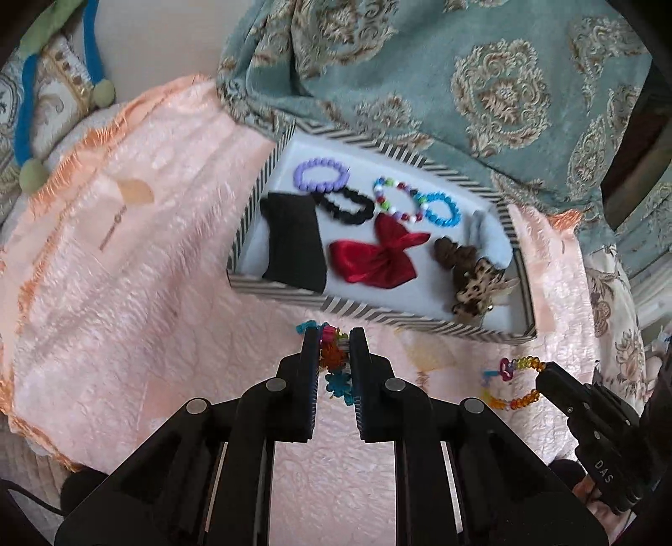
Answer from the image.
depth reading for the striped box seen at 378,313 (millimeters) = 202
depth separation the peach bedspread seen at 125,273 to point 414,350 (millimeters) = 63
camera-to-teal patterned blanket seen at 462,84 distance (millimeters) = 297
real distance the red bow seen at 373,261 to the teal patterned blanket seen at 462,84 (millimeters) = 349
